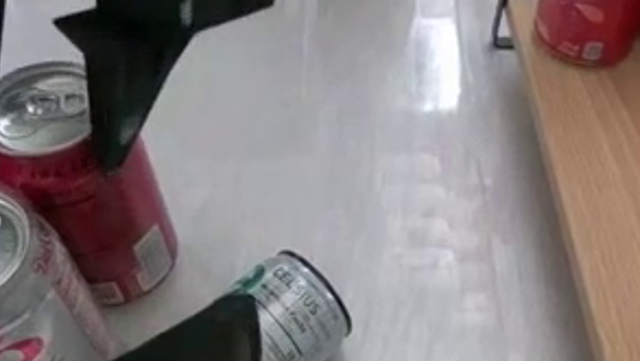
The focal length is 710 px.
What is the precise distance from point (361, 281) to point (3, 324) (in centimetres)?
18.9

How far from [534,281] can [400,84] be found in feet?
0.577

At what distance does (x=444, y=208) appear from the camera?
425mm

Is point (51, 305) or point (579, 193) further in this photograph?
point (579, 193)

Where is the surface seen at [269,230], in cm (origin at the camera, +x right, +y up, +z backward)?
(-2.8, -3.0, -42.2)

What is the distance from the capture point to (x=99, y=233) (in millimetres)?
328

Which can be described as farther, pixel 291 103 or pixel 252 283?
pixel 291 103

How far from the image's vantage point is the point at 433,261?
40.3 centimetres

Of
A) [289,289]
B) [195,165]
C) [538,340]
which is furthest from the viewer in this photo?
[195,165]

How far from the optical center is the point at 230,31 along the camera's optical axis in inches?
21.14

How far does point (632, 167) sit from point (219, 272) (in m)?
0.240

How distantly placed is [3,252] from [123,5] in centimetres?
10.1

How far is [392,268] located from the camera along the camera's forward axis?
401mm

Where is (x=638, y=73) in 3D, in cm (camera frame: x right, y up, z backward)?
(20.1, 6.8, -42.6)

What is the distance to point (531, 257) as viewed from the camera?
1.313 ft

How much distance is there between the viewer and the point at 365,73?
0.504 metres

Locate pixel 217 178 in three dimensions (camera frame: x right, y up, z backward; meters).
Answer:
(-0.061, 0.001, -0.448)

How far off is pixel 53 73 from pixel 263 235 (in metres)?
0.149

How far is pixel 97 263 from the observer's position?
345 mm

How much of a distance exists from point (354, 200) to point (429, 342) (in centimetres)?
10.4

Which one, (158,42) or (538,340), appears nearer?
(158,42)

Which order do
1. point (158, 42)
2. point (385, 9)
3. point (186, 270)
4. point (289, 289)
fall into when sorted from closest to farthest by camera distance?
1. point (158, 42)
2. point (289, 289)
3. point (186, 270)
4. point (385, 9)

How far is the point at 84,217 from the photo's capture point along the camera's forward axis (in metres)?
0.317
